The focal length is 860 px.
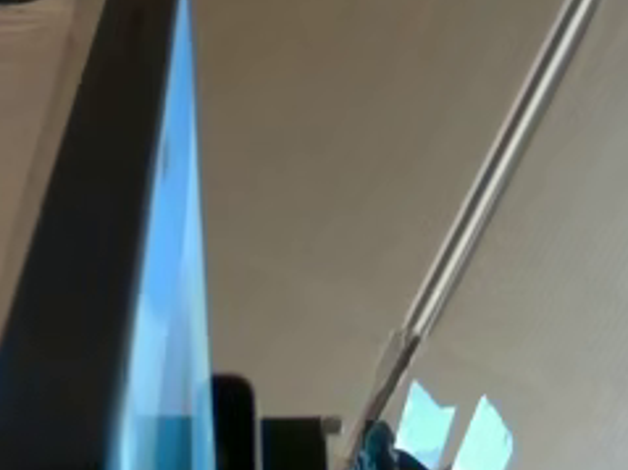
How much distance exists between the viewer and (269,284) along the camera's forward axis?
87.9 cm

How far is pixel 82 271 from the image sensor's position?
0.258 ft

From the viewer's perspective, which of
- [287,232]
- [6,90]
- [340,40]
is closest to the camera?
[6,90]

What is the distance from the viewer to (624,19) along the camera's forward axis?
2.576 feet

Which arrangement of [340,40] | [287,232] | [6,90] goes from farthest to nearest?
[287,232]
[340,40]
[6,90]

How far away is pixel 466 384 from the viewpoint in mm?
897

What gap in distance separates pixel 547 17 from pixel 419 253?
0.805 ft

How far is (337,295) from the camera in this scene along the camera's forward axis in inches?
34.54

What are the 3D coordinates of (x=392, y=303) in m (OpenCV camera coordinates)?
(0.073, 0.066, 0.876)

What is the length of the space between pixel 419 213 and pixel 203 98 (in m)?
0.234

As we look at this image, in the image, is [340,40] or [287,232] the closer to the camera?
[340,40]

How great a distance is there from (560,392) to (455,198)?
221 millimetres

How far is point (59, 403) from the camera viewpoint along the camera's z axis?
2.68 inches

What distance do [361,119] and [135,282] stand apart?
75.3 cm

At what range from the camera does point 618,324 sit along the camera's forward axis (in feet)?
2.832

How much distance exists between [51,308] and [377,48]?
753mm

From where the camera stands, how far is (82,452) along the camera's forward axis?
6.6 centimetres

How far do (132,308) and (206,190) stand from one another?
783mm

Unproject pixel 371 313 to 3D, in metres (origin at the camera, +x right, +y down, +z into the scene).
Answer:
(0.053, 0.077, 0.880)

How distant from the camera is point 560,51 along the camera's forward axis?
0.795 metres

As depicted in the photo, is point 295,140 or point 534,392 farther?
point 534,392

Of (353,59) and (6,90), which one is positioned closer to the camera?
(6,90)

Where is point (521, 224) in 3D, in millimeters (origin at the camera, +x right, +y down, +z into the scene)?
(188, -11, 841)
